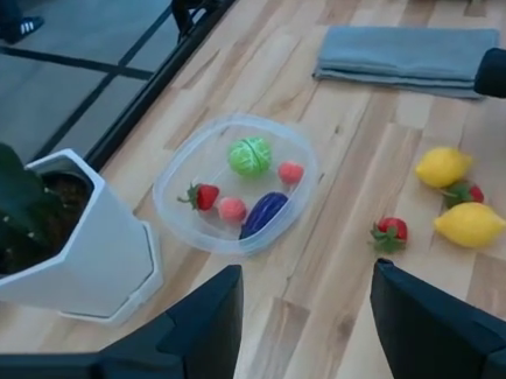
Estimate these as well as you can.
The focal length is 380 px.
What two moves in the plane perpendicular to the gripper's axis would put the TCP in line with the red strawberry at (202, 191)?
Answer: Left 4 in / down 3 in.
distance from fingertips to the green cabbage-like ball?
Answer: 13 in.
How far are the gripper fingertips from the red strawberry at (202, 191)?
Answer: 13 in.
